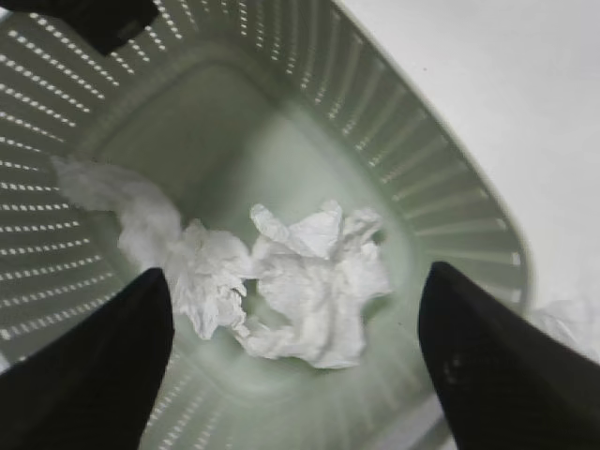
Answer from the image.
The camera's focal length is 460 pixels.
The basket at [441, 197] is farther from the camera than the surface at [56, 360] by 17.6 cm.
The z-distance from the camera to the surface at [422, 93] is 28.2 cm.
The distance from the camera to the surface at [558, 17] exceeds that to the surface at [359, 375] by 3.8 cm.
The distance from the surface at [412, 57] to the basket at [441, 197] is 9.6 cm.
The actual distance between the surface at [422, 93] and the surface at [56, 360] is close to 25.3 cm.
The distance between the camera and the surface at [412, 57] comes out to 29.0 cm.
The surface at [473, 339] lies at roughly 9.1 cm from the camera.
